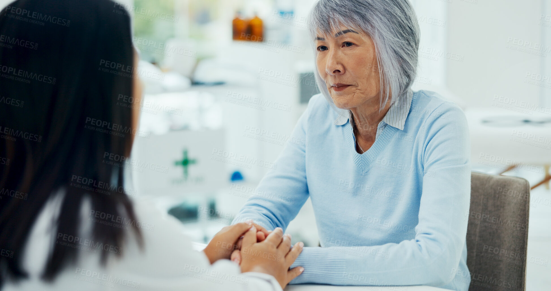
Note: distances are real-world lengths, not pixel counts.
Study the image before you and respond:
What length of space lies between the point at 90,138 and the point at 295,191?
698 millimetres

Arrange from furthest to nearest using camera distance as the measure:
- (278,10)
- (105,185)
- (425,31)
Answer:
(425,31)
(278,10)
(105,185)

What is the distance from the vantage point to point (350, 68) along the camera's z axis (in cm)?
113

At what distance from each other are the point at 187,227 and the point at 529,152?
225 centimetres

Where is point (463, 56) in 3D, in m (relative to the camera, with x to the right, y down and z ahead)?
(2.07, -0.98, 4.64)

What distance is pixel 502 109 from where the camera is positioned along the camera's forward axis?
3576 mm

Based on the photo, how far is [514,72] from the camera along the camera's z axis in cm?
458

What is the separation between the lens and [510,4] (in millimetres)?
4477

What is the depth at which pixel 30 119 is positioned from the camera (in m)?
0.67

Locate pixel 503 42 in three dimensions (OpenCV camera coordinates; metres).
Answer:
(2.45, -1.11, 4.54)

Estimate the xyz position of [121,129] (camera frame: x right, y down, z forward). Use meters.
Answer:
(-0.26, -0.03, 0.72)

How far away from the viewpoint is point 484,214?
1150 mm

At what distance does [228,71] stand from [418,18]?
2884 mm

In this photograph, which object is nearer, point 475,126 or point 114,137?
point 114,137

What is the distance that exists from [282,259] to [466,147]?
1.72ft

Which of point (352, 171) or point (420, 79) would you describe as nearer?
point (352, 171)

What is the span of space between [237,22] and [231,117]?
0.69 metres

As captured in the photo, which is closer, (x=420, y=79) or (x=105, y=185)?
(x=105, y=185)

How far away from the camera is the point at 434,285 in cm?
92

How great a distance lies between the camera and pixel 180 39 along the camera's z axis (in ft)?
13.8

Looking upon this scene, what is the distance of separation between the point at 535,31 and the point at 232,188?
370cm

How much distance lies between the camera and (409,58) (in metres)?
1.14

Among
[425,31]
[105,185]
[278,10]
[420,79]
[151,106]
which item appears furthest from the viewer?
[425,31]
